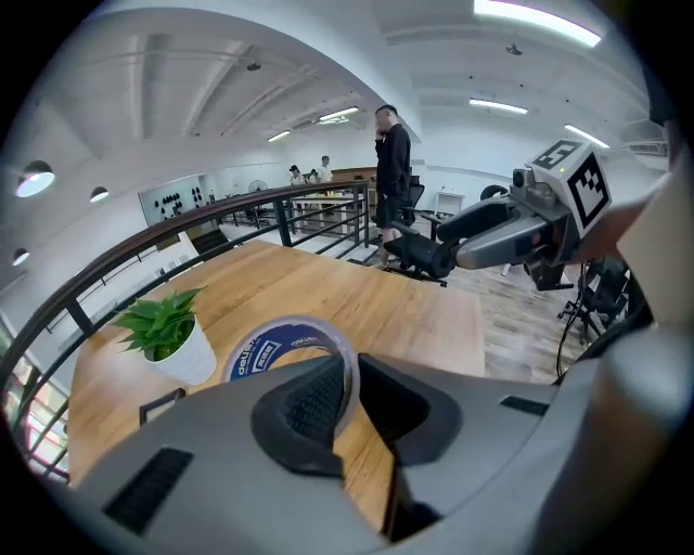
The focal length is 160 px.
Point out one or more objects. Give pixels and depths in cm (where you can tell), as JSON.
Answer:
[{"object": "tape", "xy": [275, 350], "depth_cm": 12.1}, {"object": "person", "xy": [393, 164]}]

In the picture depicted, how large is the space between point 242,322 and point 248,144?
21.321ft

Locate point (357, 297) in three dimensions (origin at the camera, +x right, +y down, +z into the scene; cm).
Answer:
(2.2, 5.3, 39.1)

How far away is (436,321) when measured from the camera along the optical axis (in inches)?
12.29

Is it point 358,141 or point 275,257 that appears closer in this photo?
point 275,257

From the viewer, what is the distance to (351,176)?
4648 millimetres

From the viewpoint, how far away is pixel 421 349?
0.261 m

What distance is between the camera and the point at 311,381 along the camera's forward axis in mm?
72

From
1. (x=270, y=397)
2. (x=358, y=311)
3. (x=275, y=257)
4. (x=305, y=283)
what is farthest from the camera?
(x=275, y=257)

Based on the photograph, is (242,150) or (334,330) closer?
(334,330)

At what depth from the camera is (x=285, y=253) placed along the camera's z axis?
2.066 feet

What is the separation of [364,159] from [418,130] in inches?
68.86

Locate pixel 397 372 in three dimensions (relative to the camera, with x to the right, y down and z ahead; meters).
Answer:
(0.026, 0.051, 0.077)

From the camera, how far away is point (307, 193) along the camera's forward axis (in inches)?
45.28

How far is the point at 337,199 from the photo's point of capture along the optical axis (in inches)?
87.25

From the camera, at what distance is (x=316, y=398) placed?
7.4cm

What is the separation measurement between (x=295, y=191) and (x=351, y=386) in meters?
1.200

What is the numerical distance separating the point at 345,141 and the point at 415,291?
5.664 metres
